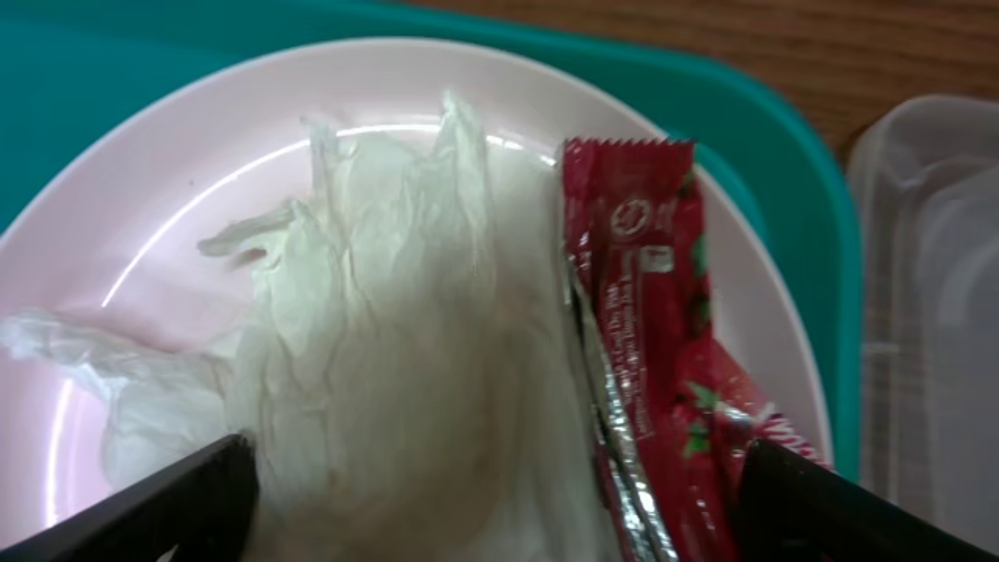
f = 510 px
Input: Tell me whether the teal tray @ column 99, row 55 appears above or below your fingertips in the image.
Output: Above.
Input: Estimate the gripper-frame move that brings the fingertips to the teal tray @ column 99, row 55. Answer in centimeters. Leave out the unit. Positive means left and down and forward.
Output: [10.9, -7.0, 7.8]
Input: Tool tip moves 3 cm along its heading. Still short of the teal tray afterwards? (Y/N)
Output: Y.
